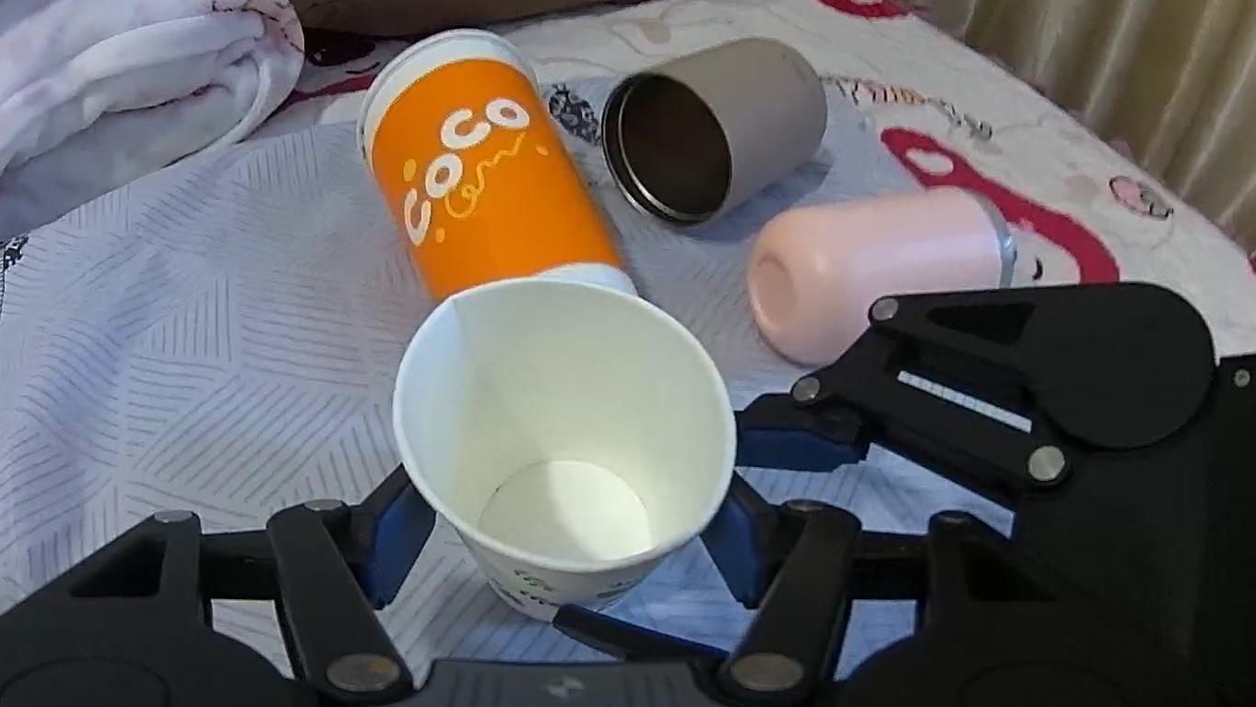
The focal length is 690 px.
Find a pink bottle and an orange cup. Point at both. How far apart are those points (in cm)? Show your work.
Pink bottle: at (874, 269), depth ≈ 22.8 cm
Orange cup: at (487, 185), depth ≈ 21.7 cm
Gap in the image plane ≈ 13.8 cm
Depth gap = 22.8 - 21.7 = 1.1 cm
Straight-line distance = sqrt(gap in the image plane^2 + depth gap^2) = sqrt(13.8^2 + 1.1^2) = 13.8 cm
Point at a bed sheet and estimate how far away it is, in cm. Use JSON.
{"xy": [90, 389], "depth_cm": 21.6}
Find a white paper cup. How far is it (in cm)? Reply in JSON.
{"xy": [564, 425], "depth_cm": 15.7}
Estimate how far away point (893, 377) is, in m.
0.140
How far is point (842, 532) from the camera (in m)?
0.088
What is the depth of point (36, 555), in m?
0.165
